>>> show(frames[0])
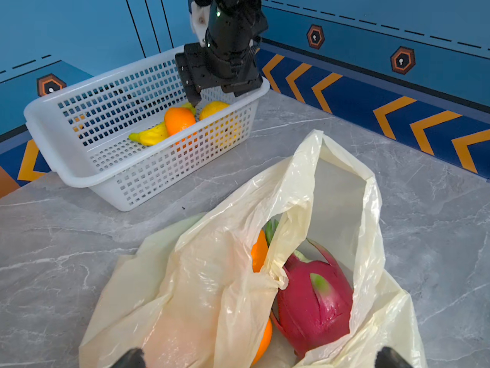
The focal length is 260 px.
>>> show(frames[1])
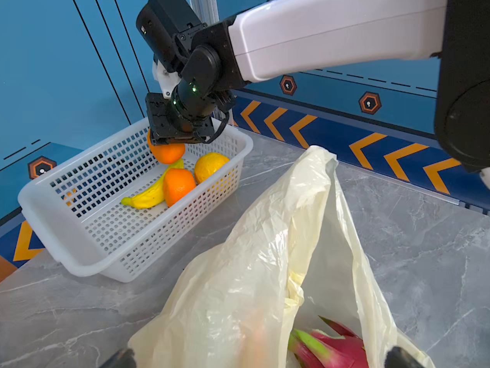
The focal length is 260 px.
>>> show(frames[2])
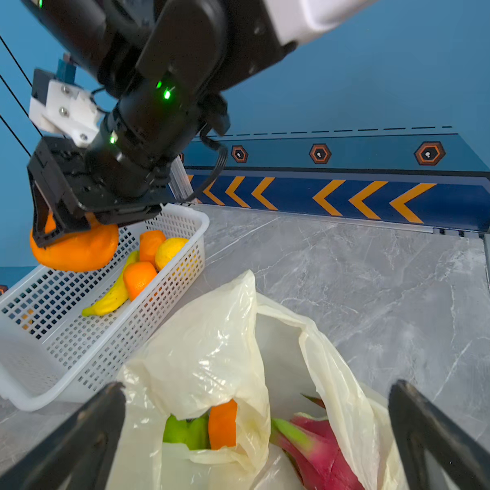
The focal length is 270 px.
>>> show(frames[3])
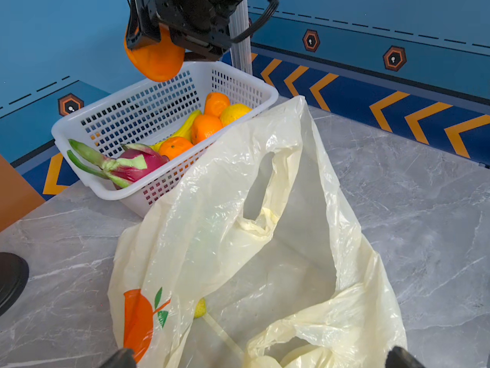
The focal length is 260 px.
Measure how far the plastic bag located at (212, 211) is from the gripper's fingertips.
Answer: 0.159 m
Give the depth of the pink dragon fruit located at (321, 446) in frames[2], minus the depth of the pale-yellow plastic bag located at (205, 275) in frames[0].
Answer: 0.048 m
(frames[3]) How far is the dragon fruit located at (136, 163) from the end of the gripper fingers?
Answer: 0.357 m
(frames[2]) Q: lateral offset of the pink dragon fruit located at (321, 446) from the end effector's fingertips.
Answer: right 0.058 m
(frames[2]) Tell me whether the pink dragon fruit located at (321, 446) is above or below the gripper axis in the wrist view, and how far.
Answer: down 0.174 m
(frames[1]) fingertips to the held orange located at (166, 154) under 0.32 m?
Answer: no
